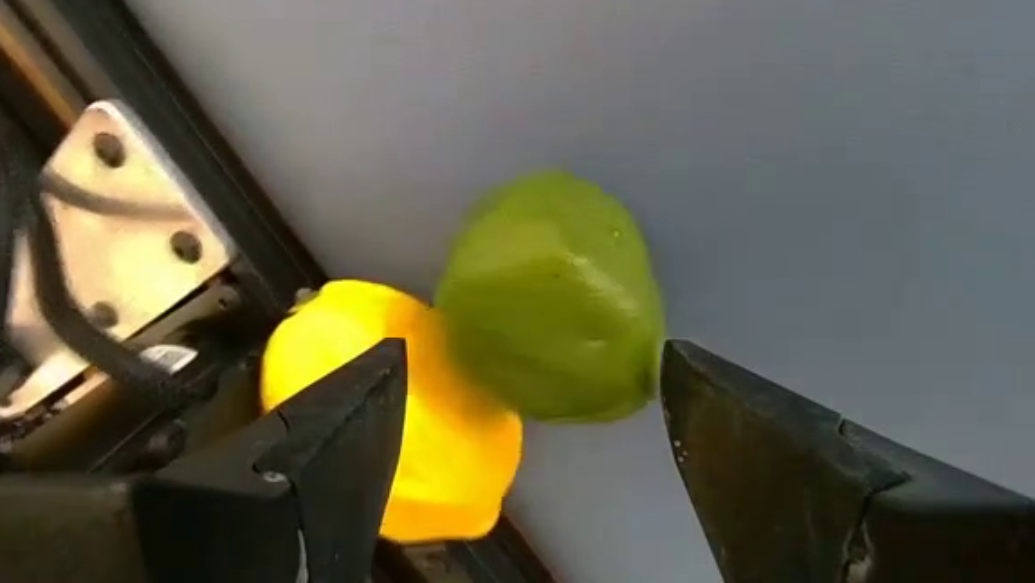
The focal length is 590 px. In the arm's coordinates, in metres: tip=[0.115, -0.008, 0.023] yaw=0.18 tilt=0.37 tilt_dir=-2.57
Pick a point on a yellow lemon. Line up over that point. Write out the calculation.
Yellow lemon: pixel (460, 452)
Going straight down, the gripper lands at: (518, 363)
Offset right in the image: about -0.011 m
Offset up in the image: about -0.026 m
Image right, in the arm's axes = (cos(yaw), sin(yaw)) = (cos(0.18), sin(0.18)) = (0.984, 0.179)
Image up, in the arm's axes = (-sin(yaw), cos(yaw)) = (-0.179, 0.984)
Move = offset right * image right + offset up * image up = -0.011 * (0.984, 0.179) + (-0.026) * (-0.179, 0.984) = (-0.006, -0.028) m
New position = tip + move = (0.115, -0.008) + (-0.006, -0.028) = (0.109, -0.036) m
Length of the move = sqrt((-0.006)^2 + (-0.028)^2) = 0.029 m
Lined up already (within 0.02 m)? 0.029 >= 0.02, so no
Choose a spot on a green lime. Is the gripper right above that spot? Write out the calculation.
Green lime: pixel (552, 300)
Going straight down, the gripper lands at: (518, 363)
Offset right in the image: about 0.006 m
Offset up in the image: about 0.014 m
Image right, in the arm's axes = (cos(yaw), sin(yaw)) = (cos(0.18), sin(0.18)) = (0.984, 0.179)
Image up, in the arm's axes = (-sin(yaw), cos(yaw)) = (-0.179, 0.984)
Move = offset right * image right + offset up * image up = 0.006 * (0.984, 0.179) + 0.014 * (-0.179, 0.984) = (0.003, 0.015) m
New position = tip + move = (0.115, -0.008) + (0.003, 0.015) = (0.118, 0.007) m
Length of the move = sqrt(0.003^2 + 0.015^2) = 0.015 m
Lined up (within 0.02 m)? 0.015 < 0.02, so yes
